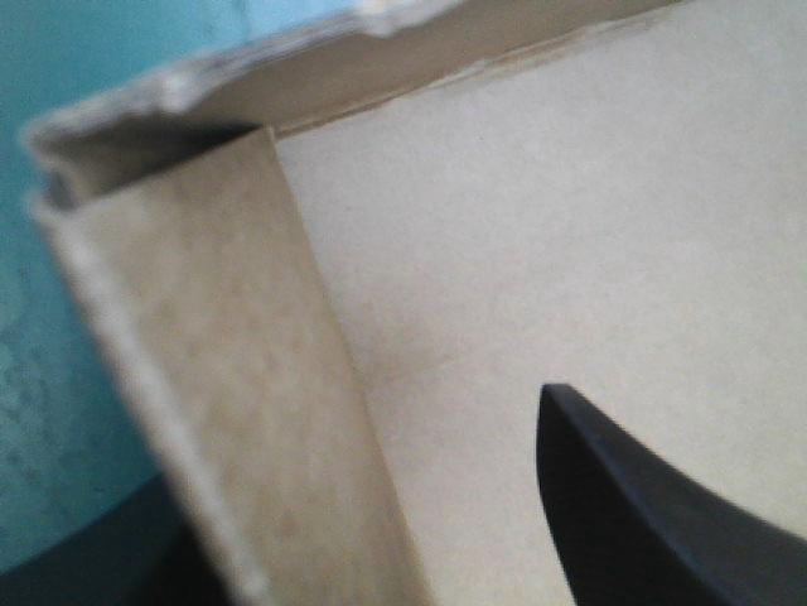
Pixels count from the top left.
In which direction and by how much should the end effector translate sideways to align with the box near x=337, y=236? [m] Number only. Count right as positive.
-0.018
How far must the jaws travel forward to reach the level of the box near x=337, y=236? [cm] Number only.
6.7
